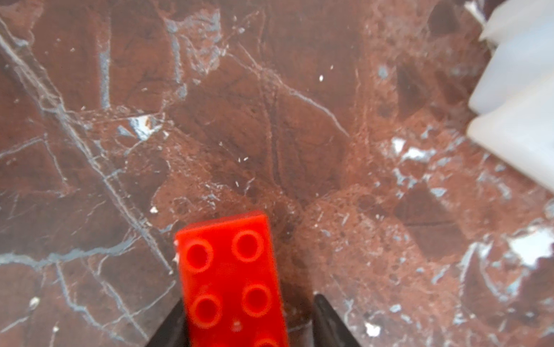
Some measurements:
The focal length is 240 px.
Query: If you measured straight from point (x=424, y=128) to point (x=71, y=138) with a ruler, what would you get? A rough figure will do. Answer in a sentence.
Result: It comes to 15 centimetres.
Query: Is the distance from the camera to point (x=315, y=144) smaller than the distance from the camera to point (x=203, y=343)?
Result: No
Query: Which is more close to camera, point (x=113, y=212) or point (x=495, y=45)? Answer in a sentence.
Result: It looks like point (x=113, y=212) is nearer.
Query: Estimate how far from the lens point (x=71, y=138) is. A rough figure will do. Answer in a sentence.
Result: It's roughly 9 centimetres from the lens.
